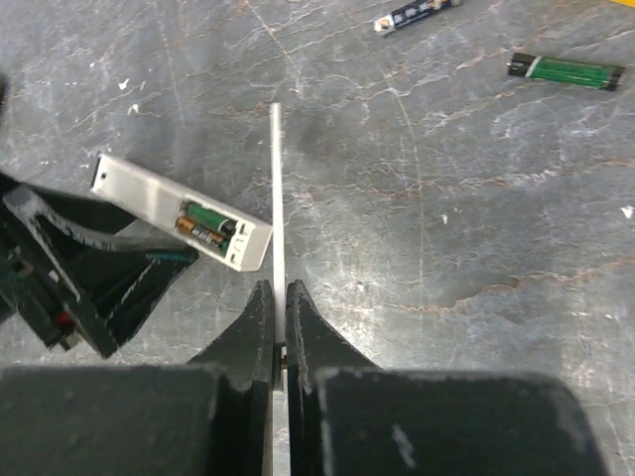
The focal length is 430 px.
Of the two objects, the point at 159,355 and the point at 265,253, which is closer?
the point at 265,253

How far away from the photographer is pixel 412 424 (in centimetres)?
3.2

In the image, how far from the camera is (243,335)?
9.3cm

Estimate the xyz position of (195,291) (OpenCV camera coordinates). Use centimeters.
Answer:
(-8.4, 3.7, 29.2)

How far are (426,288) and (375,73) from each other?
11.7 centimetres

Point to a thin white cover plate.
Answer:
[275, 178]

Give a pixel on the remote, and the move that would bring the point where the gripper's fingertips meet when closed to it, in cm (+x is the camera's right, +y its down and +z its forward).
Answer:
(156,196), offset (-9.6, -4.5, 13.2)

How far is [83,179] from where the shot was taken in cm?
34.9

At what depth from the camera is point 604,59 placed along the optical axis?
7.45 inches

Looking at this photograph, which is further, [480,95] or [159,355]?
[159,355]

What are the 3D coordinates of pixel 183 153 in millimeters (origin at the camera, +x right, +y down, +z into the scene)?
(-95, -60, 297)

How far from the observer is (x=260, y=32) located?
267 millimetres

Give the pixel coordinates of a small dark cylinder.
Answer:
(414, 14)

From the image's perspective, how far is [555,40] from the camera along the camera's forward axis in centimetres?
19.7

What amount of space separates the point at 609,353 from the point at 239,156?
21.9 centimetres

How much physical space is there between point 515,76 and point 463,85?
0.022 metres

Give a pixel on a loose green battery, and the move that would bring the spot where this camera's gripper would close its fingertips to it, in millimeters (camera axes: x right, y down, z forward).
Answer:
[566,69], offset (118, -89, 40)

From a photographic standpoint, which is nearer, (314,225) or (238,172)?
(314,225)

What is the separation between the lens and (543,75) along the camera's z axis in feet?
0.633

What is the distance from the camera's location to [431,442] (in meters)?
0.031

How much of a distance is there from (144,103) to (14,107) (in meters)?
0.188
